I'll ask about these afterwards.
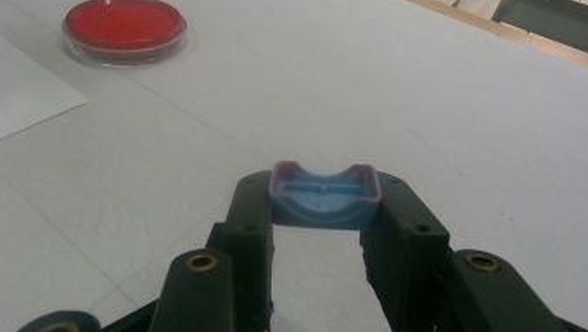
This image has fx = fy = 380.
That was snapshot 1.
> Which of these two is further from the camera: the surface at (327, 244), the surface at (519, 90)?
the surface at (519, 90)
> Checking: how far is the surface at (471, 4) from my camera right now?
about 221.3 cm
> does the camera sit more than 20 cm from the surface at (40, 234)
no
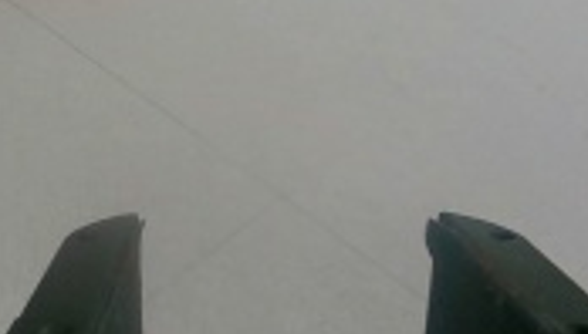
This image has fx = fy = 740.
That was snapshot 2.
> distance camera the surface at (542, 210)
about 19.8 cm
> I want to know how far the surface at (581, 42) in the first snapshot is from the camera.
about 137.7 cm
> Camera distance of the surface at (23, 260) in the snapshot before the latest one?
about 13.9 cm
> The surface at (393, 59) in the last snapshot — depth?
about 23.6 cm
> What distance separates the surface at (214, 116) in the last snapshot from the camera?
about 20.4 cm
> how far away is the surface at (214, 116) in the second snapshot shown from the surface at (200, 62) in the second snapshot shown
about 2.4 cm
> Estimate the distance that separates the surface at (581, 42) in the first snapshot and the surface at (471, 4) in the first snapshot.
about 96.7 cm
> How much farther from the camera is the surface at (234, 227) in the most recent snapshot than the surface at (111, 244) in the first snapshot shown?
2.7 cm
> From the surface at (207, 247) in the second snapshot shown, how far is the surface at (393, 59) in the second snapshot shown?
about 9.8 cm
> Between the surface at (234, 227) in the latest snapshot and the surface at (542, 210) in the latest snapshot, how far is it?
about 8.2 cm
